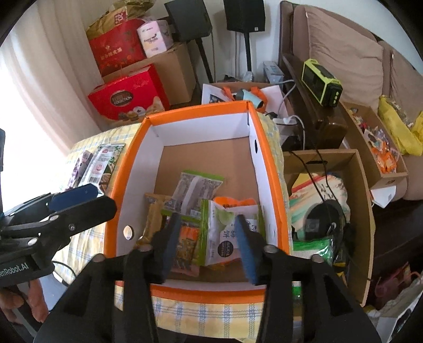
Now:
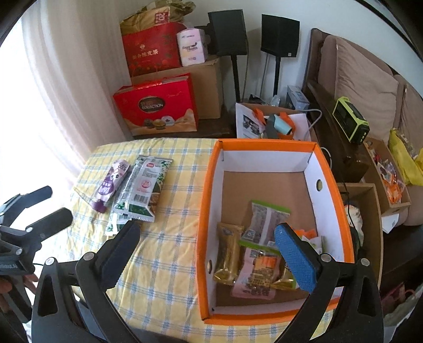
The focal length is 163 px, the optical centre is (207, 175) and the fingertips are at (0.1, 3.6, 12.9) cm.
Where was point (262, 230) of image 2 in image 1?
[183, 199]
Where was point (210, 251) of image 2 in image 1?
[129, 217]
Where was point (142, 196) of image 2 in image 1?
[95, 177]
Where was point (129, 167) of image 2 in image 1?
[90, 156]
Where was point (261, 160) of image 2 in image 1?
[196, 129]
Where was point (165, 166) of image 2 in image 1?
[117, 150]
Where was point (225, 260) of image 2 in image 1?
[145, 227]
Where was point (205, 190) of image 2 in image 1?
[124, 161]
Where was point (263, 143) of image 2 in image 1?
[191, 110]
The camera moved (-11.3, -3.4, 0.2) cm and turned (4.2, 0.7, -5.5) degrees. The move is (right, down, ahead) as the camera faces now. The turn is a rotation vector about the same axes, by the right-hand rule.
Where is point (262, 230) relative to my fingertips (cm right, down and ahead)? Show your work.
In image 1: (183, 199)
Lens distortion: small
Corrected for the turn = (183, 199) rotated by (-4.2, -0.7, 5.5) degrees = (178, 209)
Shift in x = 178 - 262 = -84 px
Pixels from centre = 178 - 207 = -29 px
Depth = (focal length * move right - pixels from centre * move ahead) / shift = (163 * (-11.3) - (-29) * 0.2) / (-84) = (-1841.9 - (-5.8)) / (-84) = -1836.1 / (-84) = 21.9 cm
Right of the camera ~ 7.9 cm
Down from the camera ~ 8.1 cm
From the fingertips = (right, down, depth) - fingertips = (7.9, 8.1, 21.9) - (0.1, 3.6, 12.9) = (7.8, 4.5, 9.0) cm
Between the fingers? no
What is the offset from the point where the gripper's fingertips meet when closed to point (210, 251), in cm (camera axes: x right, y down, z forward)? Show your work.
In image 1: (129, 217)
Lens distortion: too large to triangulate
Depth ~ 17.9 cm
Right of the camera ~ 0.3 cm
Down from the camera ~ 9.0 cm
From the fingertips = (right, down, depth) - fingertips = (0.3, 9.0, 17.9) - (0.1, 3.6, 12.9) = (0.2, 5.4, 5.0) cm
Between the fingers? no
